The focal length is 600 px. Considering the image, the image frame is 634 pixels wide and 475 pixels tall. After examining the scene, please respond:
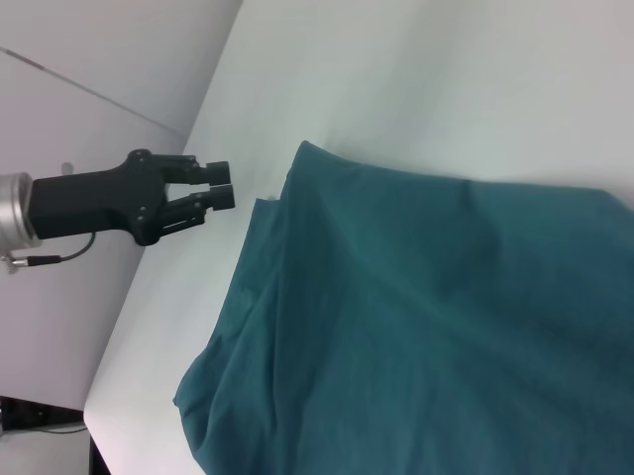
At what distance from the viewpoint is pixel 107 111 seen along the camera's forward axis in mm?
766

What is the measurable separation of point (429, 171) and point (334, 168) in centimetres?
8.6

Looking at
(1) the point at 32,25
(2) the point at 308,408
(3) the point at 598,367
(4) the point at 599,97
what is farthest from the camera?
(1) the point at 32,25

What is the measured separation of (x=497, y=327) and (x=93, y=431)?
1.920ft

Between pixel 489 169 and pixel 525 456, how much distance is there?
6.14 inches

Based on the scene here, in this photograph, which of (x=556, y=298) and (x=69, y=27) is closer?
(x=556, y=298)

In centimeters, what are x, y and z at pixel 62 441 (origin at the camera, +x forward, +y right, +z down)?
(162.9, -69.9, 54.5)

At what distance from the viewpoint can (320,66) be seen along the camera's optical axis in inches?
21.83

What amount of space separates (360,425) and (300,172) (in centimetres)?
21.0

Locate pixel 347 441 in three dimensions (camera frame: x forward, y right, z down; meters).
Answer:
(0.348, 0.014, 0.117)

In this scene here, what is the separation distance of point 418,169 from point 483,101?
58 millimetres

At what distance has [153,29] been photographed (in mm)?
777

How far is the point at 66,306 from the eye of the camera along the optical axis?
75.4 centimetres

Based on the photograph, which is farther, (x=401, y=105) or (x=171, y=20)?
(x=171, y=20)

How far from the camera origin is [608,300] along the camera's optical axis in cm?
25.8

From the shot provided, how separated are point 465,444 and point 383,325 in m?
0.086

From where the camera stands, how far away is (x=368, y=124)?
1.503 ft

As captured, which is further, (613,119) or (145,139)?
(145,139)

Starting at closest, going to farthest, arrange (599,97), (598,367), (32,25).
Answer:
(598,367) < (599,97) < (32,25)

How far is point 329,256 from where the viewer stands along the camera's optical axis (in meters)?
0.418

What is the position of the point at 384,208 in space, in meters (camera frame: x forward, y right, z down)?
(0.387, 0.040, -0.020)

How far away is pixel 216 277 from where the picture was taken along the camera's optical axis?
0.588m

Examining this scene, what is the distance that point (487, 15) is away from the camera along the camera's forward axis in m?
0.389
